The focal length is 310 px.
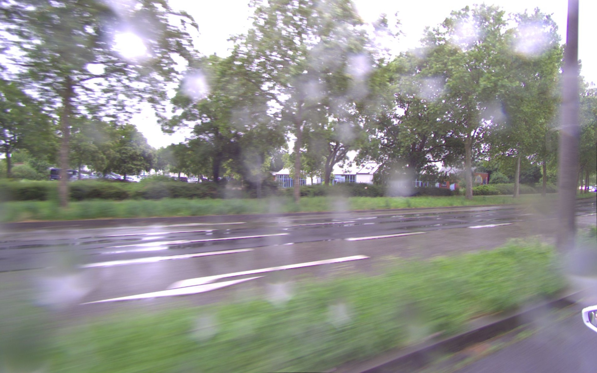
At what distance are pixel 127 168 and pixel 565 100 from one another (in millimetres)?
52040

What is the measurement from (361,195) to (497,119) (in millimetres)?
20169

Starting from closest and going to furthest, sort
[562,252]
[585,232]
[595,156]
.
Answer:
[562,252] → [585,232] → [595,156]

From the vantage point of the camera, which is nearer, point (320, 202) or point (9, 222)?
point (9, 222)

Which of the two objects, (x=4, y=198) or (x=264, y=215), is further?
(x=4, y=198)

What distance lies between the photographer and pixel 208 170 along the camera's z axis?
1261 inches

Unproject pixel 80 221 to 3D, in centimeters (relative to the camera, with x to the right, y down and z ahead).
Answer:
(-824, 119, 1143)

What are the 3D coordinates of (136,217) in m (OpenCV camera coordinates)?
(-6.74, 1.13, 12.61)

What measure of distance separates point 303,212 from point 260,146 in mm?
8847

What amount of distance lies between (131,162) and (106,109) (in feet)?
114

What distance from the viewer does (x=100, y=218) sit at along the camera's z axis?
39.2 feet

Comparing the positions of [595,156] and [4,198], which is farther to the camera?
[595,156]

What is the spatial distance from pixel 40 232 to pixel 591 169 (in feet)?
331

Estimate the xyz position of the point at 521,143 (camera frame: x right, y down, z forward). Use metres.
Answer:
(22.71, -4.50, 31.46)

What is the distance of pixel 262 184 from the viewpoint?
27.0m

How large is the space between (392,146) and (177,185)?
3225 cm

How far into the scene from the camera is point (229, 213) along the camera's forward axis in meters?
14.6

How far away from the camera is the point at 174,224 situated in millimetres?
11288

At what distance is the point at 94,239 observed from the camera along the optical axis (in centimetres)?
1194

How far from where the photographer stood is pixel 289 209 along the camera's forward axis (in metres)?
16.2

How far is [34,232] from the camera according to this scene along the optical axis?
11.0 meters

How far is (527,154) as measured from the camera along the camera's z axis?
136 ft

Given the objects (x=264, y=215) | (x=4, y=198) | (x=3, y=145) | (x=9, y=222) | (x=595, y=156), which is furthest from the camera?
(x=595, y=156)
